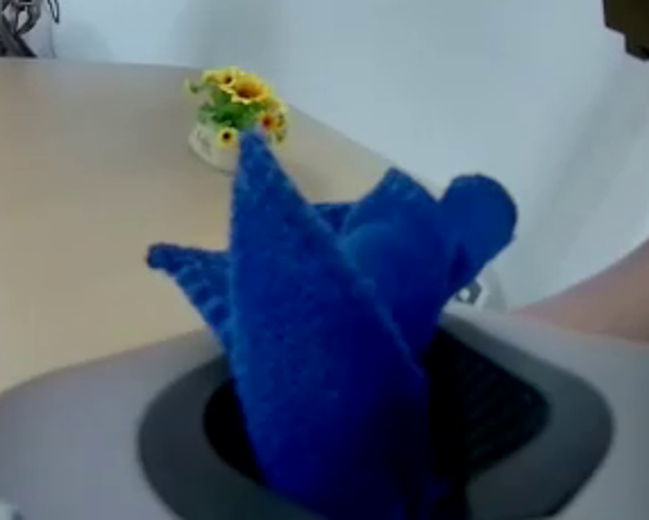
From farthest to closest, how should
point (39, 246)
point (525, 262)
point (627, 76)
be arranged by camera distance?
point (525, 262) > point (627, 76) > point (39, 246)

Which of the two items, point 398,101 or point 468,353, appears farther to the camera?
point 398,101

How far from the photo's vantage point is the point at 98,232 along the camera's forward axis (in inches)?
16.19

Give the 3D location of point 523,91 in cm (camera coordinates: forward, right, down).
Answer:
(70.9, 51.0, -39.4)

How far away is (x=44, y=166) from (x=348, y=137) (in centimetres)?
77.1

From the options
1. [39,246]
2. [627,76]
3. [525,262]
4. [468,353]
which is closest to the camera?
[468,353]

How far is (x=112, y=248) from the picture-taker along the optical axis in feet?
1.328

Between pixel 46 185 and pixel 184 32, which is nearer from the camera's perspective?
pixel 46 185

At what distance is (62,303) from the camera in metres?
0.328

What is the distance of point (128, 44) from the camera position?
125.8cm

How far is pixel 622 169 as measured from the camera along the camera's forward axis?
0.687m

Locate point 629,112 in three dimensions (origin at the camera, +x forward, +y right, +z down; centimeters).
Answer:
(61.6, 76.7, -30.4)

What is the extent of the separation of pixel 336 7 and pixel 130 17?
109.4 centimetres

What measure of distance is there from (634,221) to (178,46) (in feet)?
5.453

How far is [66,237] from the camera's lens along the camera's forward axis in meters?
0.381

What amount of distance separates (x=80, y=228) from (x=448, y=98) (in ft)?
2.789

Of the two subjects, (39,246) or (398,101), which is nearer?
(39,246)

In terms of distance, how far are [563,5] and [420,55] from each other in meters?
0.400

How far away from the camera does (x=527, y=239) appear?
87.7 cm

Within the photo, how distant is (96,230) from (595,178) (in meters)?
1.054

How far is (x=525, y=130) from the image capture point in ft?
2.469

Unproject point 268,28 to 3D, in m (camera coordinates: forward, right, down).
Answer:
(0.918, -0.194, -0.725)

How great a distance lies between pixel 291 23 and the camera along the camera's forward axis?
87.7 cm
